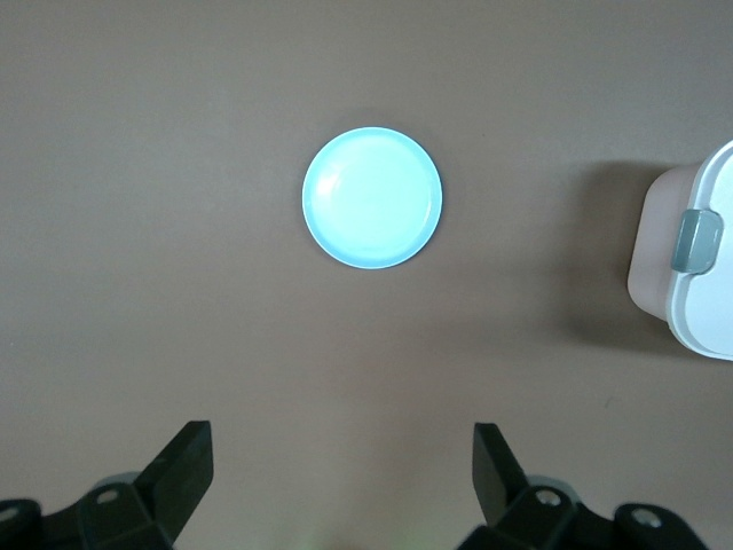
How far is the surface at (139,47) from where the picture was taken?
585 mm.
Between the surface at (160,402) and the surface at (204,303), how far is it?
170 mm.
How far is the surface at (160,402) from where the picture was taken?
659 mm.
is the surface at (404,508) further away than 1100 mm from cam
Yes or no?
No.
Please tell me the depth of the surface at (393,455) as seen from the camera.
663 mm.
